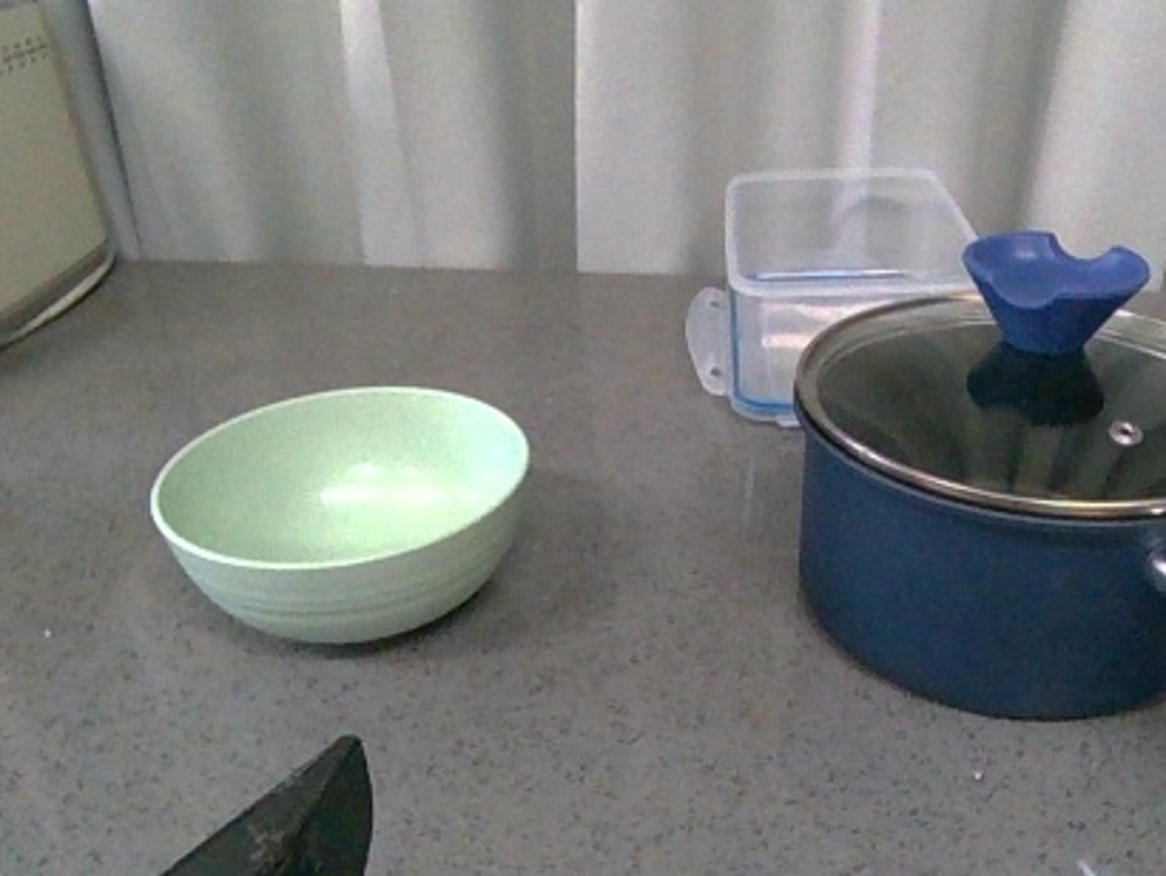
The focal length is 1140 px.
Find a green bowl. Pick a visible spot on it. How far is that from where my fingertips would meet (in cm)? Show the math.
Where the fingertips would meet: at (810, 768), depth ≈ 10.0 cm
Green bowl: at (342, 510), depth ≈ 47.4 cm
Ahead = object depth − fingertip depth = 47.4 − 10.0 = 37.4 cm
Right of the fingertips ≈ -16.6 cm
Down from the fingertips ≈ -2.4 cm
Distance = √(ahead² + right² + down²) = √(37.4² + (-16.6)² + (-2.4)²) = 41.0 cm
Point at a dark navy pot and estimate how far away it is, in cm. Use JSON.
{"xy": [1039, 504], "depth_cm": 33.6}
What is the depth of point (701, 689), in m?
0.400
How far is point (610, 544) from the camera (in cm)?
48.0
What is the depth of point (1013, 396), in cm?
39.3
